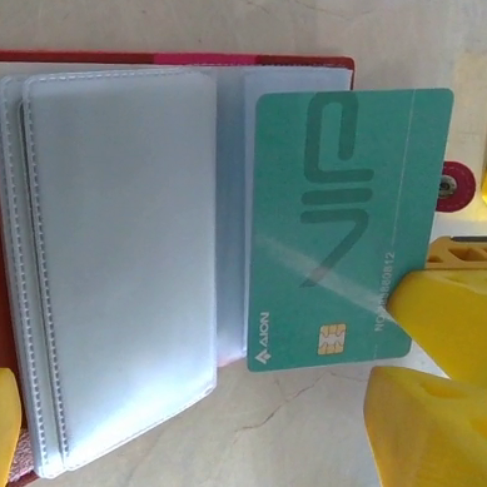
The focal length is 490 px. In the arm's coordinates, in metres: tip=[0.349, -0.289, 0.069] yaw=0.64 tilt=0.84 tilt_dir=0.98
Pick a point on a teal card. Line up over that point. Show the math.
Teal card: pixel (351, 232)
Going straight down, the gripper lands at: (83, 337)
Offset right in the image: about 0.068 m
Offset up in the image: about 0.018 m
Image right, in the arm's axes = (cos(yaw), sin(yaw)) = (cos(0.64), sin(0.64)) = (0.802, 0.597)
Image up, in the arm's axes = (-sin(yaw), cos(yaw)) = (-0.597, 0.802)
Move = offset right * image right + offset up * image up = 0.068 * (0.802, 0.597) + 0.018 * (-0.597, 0.802) = (0.044, 0.055) m
New position = tip + move = (0.349, -0.289) + (0.044, 0.055) = (0.393, -0.234) m
Distance to move = sqrt(0.044^2 + 0.055^2) = 0.070 m
Lined up before moving (within 0.02 m)? 0.070 >= 0.02, so no
